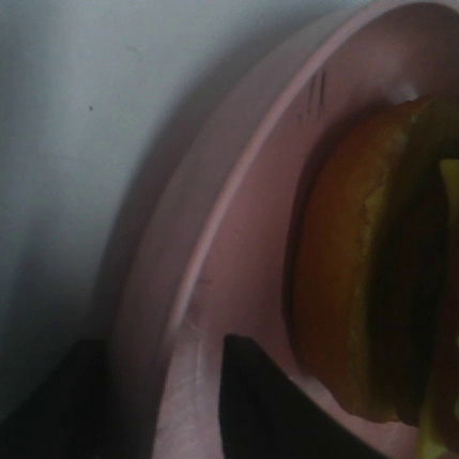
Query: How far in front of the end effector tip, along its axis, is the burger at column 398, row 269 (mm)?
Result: Close to 30 mm.
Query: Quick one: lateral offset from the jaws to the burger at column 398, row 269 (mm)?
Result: It's 64 mm right.
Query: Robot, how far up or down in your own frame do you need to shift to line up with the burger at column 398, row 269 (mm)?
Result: Around 12 mm up, I think.
